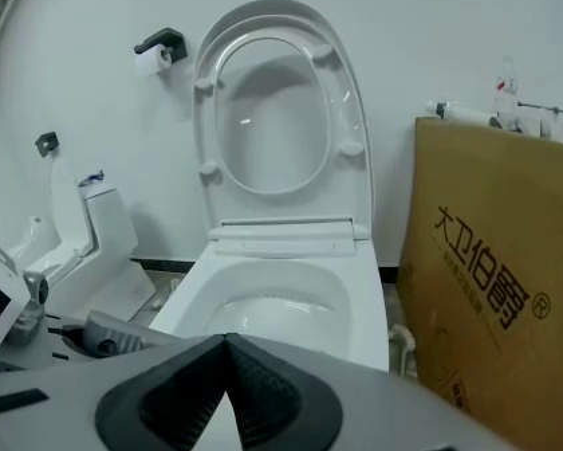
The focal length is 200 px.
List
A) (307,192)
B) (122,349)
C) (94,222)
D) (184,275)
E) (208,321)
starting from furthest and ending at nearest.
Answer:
(184,275)
(94,222)
(307,192)
(208,321)
(122,349)

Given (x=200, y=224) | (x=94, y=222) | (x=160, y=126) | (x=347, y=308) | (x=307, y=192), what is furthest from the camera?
(x=200, y=224)

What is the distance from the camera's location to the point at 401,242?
820mm

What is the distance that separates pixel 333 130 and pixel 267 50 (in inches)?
10.06

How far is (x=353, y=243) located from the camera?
411 mm

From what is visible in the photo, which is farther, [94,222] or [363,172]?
[94,222]

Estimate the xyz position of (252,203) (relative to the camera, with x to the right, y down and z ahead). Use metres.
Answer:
(-0.065, -0.051, 0.461)

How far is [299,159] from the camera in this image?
45.2cm

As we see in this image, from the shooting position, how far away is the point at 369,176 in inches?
15.38

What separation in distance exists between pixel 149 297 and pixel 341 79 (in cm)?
121.3

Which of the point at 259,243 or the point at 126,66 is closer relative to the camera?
the point at 259,243

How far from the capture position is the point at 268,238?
0.453 metres

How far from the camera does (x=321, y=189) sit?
0.428 m

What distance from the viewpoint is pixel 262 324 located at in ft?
1.501

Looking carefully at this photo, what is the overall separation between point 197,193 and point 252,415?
889 mm

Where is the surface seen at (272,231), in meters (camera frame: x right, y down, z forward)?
(-0.019, 0.013, 0.458)

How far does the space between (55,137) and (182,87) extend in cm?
112.8

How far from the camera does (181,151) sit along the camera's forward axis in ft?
2.518

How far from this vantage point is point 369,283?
328 millimetres

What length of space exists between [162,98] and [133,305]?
3.299 feet

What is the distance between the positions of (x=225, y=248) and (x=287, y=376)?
405 mm

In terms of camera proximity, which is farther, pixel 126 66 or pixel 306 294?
pixel 126 66

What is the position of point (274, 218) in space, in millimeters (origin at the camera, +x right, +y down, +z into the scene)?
(-16, -17, 467)
